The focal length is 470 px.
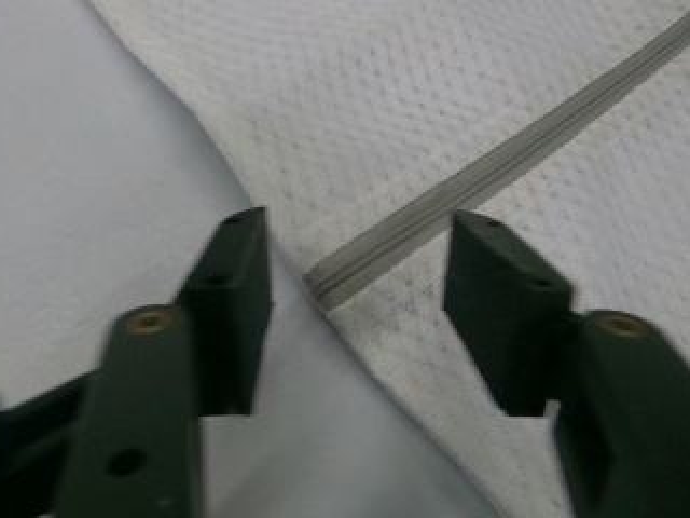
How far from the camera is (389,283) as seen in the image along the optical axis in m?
0.138

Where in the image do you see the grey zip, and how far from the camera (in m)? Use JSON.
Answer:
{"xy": [505, 162], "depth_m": 0.158}

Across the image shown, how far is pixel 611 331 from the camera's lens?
0.236 feet

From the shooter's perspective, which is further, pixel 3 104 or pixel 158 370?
pixel 3 104

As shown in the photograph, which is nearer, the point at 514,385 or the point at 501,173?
the point at 514,385

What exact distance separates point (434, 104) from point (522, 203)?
0.046 metres

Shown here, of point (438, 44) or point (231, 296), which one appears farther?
point (438, 44)

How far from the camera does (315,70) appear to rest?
0.166m

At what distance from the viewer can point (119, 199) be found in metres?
0.143

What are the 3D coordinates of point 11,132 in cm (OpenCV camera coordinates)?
(-11.0, -4.2, 15.0)

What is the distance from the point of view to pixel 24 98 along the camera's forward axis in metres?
0.156

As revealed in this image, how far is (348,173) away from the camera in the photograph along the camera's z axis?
152mm

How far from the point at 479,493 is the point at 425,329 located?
0.141 feet

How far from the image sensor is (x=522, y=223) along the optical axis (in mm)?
148

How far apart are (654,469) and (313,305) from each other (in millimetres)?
94

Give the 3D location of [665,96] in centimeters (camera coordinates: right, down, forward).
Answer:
(11.8, -6.0, 17.6)

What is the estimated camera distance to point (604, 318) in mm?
75

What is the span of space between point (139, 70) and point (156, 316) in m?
0.123
